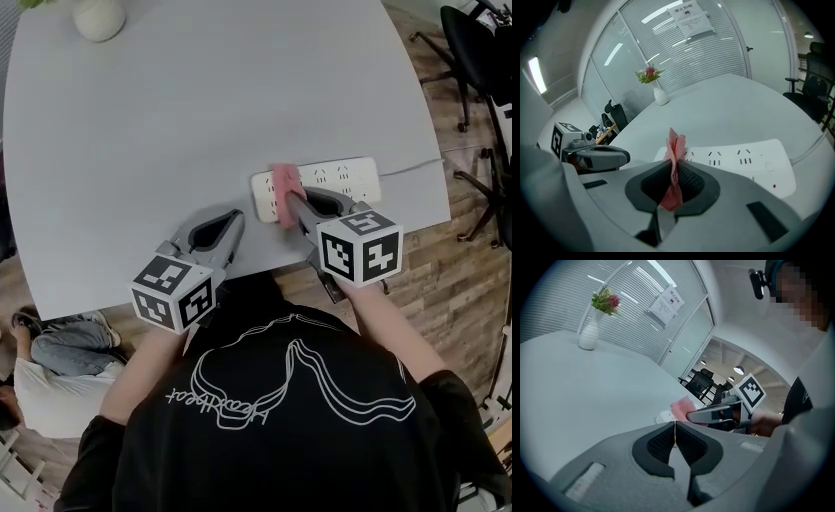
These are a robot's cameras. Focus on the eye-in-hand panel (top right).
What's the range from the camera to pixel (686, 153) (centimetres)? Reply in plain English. Close to 12.7 cm.
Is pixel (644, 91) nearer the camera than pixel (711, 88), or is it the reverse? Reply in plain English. Pixel (711, 88) is closer to the camera.
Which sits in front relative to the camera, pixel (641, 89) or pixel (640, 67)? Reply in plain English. Pretty sure it's pixel (640, 67).
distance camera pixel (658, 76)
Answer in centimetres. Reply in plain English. About 49.1 cm from the camera.
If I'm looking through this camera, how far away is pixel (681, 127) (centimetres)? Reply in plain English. Somewhere near 24.6 cm.
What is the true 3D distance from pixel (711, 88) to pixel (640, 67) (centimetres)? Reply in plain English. Somewhere around 100.8 cm.
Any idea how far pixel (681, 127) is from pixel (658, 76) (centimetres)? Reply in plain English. Approximately 46.4 cm.
